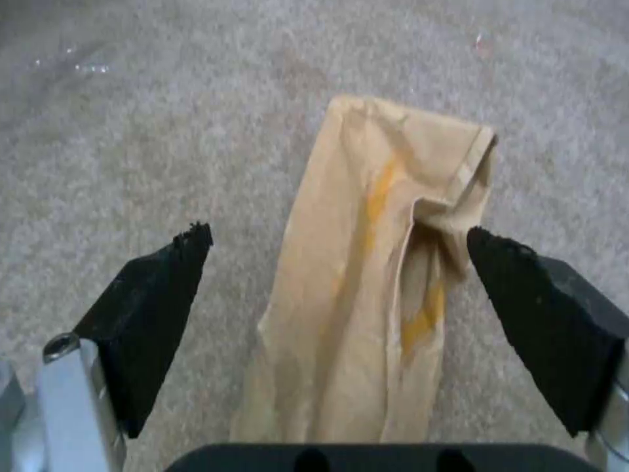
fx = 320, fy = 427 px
What's the camera depth reading for the spot at pixel (515, 158) in inches? Answer in JSON. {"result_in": 9.2}
How much distance separates the camera from the spot at pixel (63, 134) in inches? Answer in JSON. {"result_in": 8.9}
In this picture, how far from the camera is the brown paper at pixel (373, 275) in inches? Answer in JSON. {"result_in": 4.9}
From where the camera stands, is the spot at pixel (93, 51) or the spot at pixel (225, 413) closer? Answer in JSON. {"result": "spot at pixel (225, 413)"}
